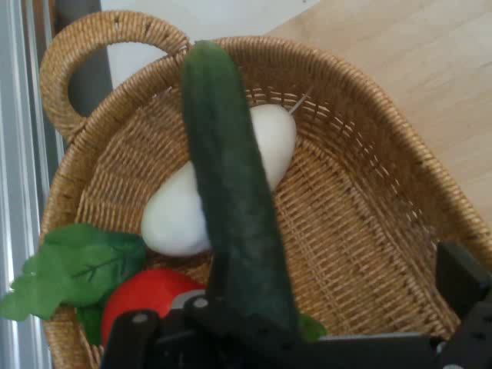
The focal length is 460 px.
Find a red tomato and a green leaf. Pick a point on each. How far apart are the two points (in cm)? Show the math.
Red tomato: pixel (152, 290), depth ≈ 28.5 cm
Green leaf: pixel (82, 261), depth ≈ 31.7 cm
Gap in the image plane ≈ 5.5 cm
Depth gap = 31.7 - 28.5 = 3.2 cm
Distance = √(gap in the image plane² + depth gap²) = √(5.5² + 3.2²) = 6.4 cm
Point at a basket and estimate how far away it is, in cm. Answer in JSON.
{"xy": [366, 200], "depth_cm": 30.3}
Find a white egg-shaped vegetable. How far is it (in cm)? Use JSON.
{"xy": [173, 230], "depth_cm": 29.3}
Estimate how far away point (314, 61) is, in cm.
26.8
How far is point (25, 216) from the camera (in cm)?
41.4
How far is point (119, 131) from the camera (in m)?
0.338
